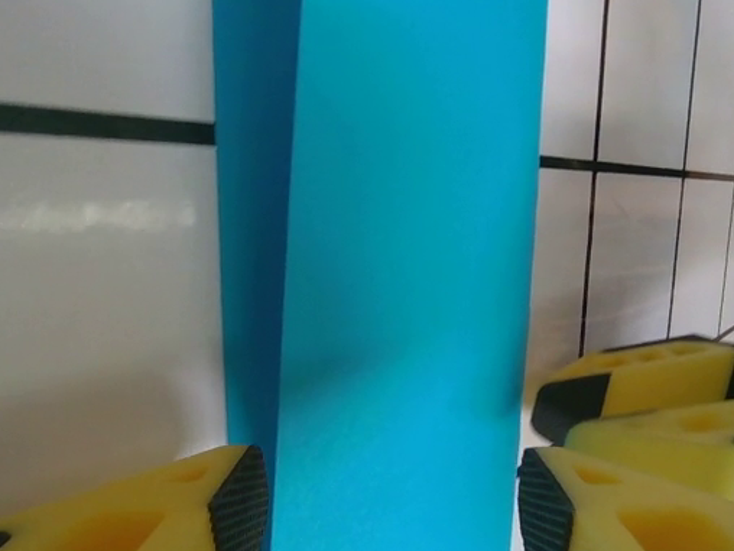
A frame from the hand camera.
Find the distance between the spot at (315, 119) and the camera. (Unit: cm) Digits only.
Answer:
10.4
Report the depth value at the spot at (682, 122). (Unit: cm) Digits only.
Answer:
25.9
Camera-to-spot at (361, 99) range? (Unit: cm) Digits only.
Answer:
11.1
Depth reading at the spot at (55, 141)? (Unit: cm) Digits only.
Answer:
8.0
